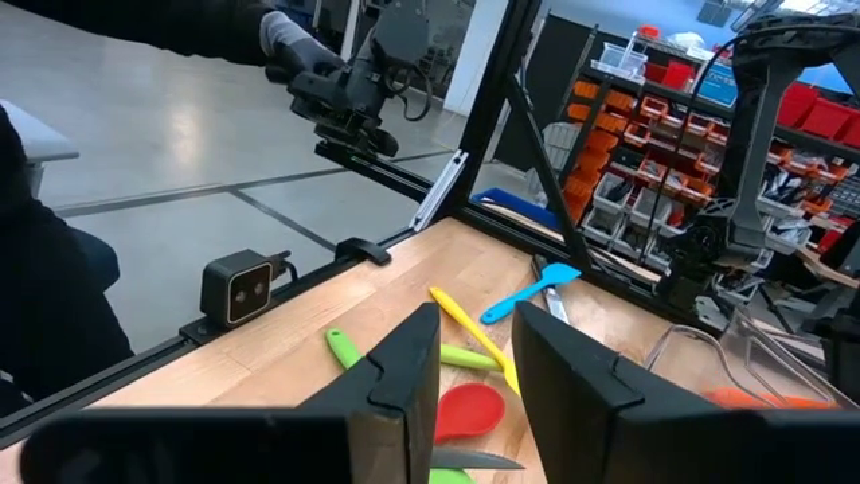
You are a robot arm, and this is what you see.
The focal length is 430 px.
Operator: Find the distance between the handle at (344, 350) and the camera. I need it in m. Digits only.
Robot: 0.35
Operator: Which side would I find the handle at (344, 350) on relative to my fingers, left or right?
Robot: left
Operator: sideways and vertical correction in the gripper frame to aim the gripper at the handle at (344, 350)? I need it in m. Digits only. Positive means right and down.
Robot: -0.08, 0.15
